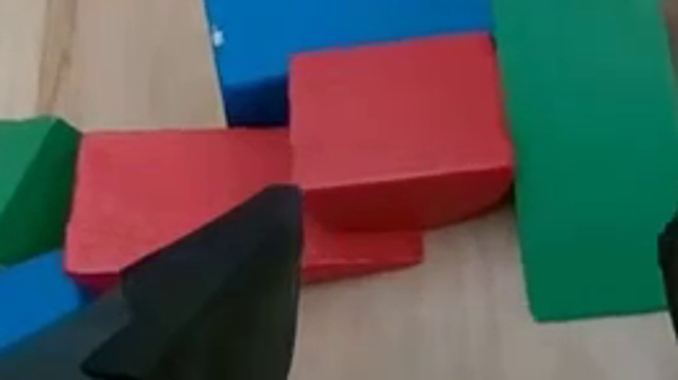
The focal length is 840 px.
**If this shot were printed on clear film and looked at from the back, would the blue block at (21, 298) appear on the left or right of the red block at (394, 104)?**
right

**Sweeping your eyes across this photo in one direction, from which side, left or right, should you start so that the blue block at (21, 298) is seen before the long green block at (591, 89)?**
left

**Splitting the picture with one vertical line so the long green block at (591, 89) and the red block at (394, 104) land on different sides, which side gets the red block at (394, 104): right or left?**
left

